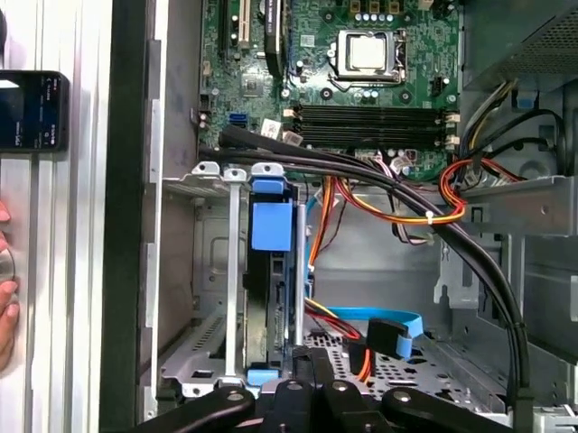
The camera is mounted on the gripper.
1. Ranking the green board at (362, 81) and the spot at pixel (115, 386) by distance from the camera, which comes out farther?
green board at (362, 81)
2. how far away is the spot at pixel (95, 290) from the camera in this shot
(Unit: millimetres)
361
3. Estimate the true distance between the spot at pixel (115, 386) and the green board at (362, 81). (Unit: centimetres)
31.0
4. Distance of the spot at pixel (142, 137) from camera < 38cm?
yes
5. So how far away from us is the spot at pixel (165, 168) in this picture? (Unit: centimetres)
27.1
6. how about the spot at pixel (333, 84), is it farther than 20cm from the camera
yes
